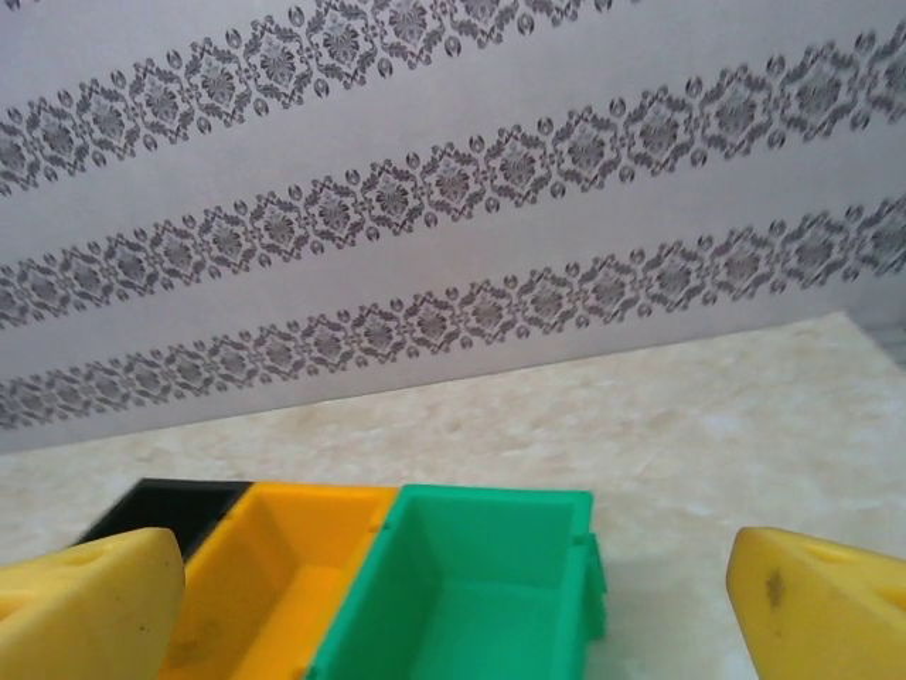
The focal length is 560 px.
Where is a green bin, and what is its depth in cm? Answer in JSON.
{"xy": [479, 584], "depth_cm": 36.3}
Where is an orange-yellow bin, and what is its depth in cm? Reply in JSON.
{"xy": [272, 574], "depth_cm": 39.5}
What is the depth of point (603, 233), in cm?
50.9
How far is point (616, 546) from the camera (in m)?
0.368
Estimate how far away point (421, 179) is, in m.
0.507
